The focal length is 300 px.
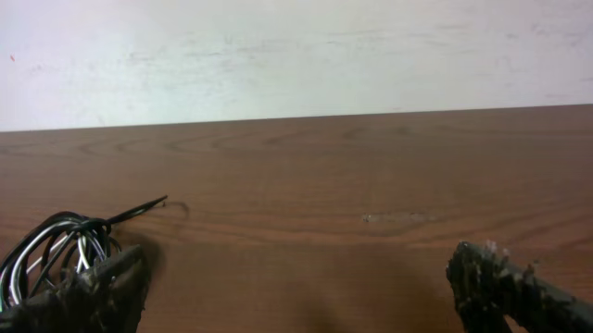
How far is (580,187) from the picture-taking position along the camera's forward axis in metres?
0.353

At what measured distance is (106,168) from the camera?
524 mm

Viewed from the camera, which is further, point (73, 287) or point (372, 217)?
point (372, 217)

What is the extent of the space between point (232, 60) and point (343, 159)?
11.10 inches

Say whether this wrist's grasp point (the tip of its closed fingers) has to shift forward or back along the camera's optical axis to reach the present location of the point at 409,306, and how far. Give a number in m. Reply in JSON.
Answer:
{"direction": "forward", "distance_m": 0.159}

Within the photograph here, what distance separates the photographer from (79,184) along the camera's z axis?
488mm

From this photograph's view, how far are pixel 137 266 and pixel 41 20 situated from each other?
72.2 centimetres

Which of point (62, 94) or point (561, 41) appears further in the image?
point (62, 94)

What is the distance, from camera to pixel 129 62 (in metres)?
0.588

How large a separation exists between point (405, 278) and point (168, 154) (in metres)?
0.441

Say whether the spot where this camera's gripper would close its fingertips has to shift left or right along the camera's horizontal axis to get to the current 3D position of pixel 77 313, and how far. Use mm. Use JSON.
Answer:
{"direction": "left", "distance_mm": 47}

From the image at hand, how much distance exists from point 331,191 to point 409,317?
0.604 feet

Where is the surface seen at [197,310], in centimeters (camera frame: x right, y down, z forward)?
(-8.8, 13.3, 27.3)

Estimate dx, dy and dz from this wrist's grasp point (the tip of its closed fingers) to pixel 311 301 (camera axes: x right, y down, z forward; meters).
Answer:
(0.016, 0.087, 0.173)

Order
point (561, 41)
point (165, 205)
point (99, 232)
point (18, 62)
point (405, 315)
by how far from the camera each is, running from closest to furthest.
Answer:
point (405, 315), point (99, 232), point (165, 205), point (561, 41), point (18, 62)

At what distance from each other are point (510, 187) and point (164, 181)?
47.9cm

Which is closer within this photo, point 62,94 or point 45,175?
point 45,175

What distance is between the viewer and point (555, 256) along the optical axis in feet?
0.910

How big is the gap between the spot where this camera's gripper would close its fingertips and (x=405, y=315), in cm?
20.0

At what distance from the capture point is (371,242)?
31.7cm

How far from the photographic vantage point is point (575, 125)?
0.472 meters

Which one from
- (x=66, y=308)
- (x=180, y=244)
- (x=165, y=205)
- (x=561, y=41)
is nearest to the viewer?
(x=66, y=308)

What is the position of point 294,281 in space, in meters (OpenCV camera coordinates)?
(0.000, 0.112, 0.288)

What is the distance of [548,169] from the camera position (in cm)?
38.6

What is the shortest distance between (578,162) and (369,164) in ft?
0.883

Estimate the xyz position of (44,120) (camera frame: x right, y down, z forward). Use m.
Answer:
(-0.584, -0.104, 0.695)

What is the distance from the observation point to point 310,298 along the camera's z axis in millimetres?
271
